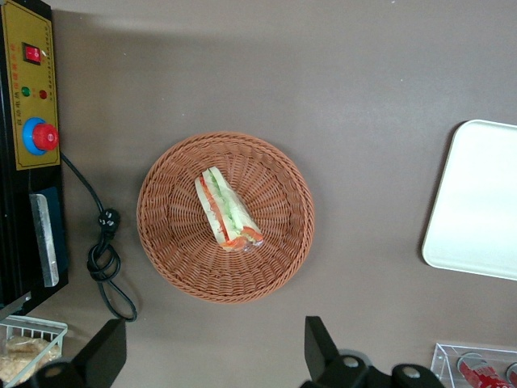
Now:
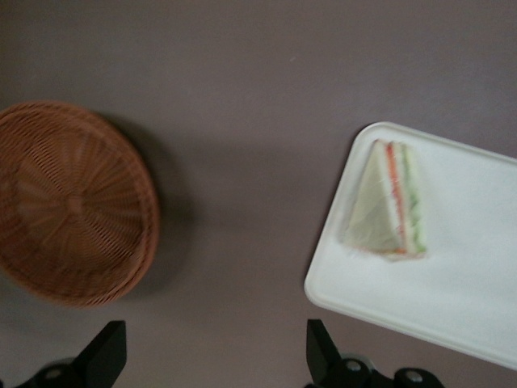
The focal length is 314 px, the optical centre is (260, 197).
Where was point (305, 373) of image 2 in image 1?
[425, 326]
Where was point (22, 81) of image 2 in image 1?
[176, 118]
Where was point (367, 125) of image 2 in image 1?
[460, 123]
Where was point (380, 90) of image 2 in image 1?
[468, 97]
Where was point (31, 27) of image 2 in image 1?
[186, 75]
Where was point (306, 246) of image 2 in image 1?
[420, 222]
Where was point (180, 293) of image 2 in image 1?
[318, 276]
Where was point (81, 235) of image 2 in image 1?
hidden
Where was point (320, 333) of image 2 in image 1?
on the gripper
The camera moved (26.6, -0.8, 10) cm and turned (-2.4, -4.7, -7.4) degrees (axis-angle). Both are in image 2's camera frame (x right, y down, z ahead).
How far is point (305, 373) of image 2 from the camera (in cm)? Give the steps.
Same point in image 1: (425, 326)
Lens distortion: small
With the camera's turn undone = (425, 326) rotated by (2.4, 4.7, 7.4) degrees = (438, 339)
Disparity in x = 438 - 305 = 133 px
Pixels from centre = 438 - 260 = 178 px
Depth = (focal length * move right - pixels from centre * move ahead) / disparity = (314 * 26.6 - 178 * 10) / 133 = (8352.4 - 1780) / 133 = 6572.4 / 133 = 49.4 cm
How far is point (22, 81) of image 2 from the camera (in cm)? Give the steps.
Same point in image 1: (176, 118)
Lens distortion: small
With the camera's turn undone = (176, 118) rotated by (2.4, 4.7, 7.4) degrees = (214, 97)
Disparity in x = 214 - 22 = 192 px
Pixels from centre = 214 - 260 = -46 px
Depth = (focal length * move right - pixels from centre * move ahead) / disparity = (314 * 26.6 - (-46) * 10) / 192 = (8352.4 - (-460)) / 192 = 8812.4 / 192 = 45.9 cm
